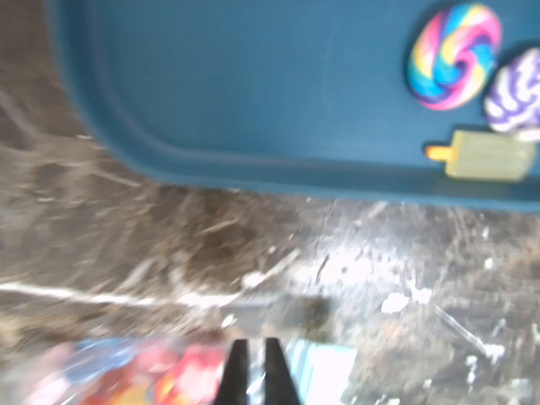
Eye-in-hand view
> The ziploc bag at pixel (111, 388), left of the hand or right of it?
To line up with the ziploc bag at pixel (111, 388), the gripper must shift left.
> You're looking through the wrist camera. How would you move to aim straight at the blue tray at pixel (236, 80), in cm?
In its own frame, the gripper should go toward the blue tray at pixel (236, 80) by 0.6 cm left and 8.4 cm up.
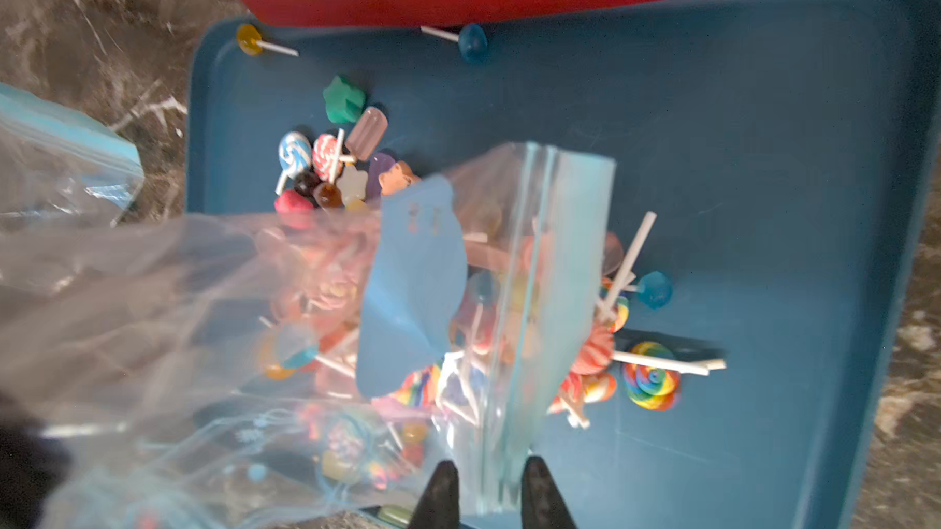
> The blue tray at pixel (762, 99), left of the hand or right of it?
To line up with the blue tray at pixel (762, 99), the gripper must shift right.
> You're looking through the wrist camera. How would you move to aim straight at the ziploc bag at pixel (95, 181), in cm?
In its own frame, the gripper should go toward the ziploc bag at pixel (95, 181) by 31.7 cm left and 2.9 cm up.
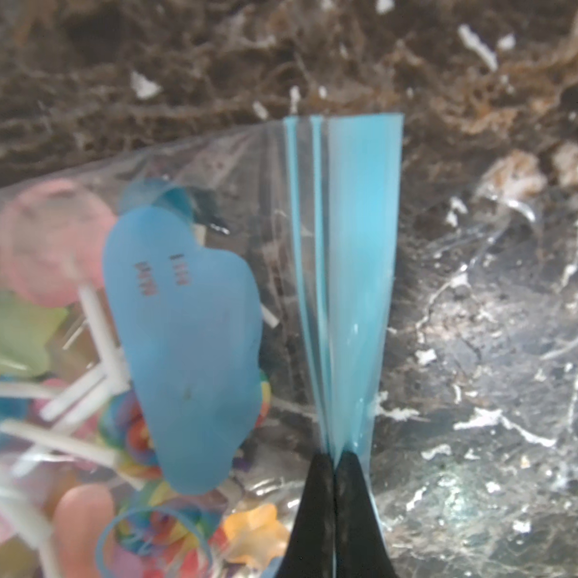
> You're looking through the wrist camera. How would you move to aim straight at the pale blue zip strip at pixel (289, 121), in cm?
In its own frame, the gripper should go toward the pale blue zip strip at pixel (289, 121) by 0.9 cm left and 8.7 cm up.
